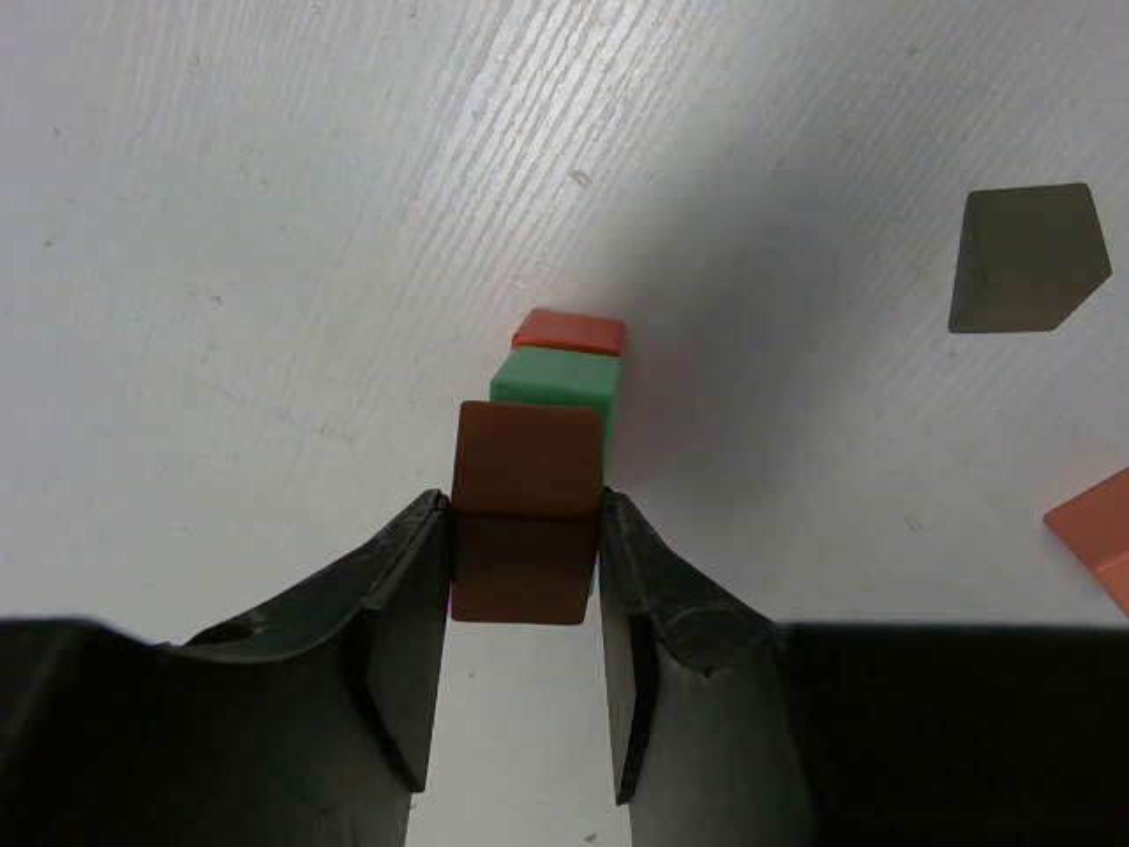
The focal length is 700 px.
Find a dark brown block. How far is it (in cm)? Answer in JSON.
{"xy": [1032, 260], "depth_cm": 17.5}
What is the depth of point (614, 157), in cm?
19.5
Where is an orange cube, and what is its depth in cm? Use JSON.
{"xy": [1091, 524], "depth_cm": 20.2}
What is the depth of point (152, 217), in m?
0.221
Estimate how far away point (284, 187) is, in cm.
21.1
